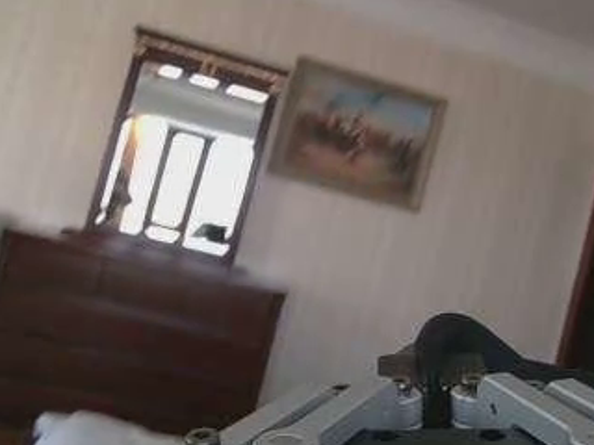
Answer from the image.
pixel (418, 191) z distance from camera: 3.71 m
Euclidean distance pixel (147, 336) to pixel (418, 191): 1.50 m
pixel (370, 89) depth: 3.66 m
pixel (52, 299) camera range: 3.06 m
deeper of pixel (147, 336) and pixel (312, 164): Pixel (312, 164)
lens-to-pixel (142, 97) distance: 3.49 m
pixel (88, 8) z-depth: 3.50 m
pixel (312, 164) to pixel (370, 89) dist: 0.48 m
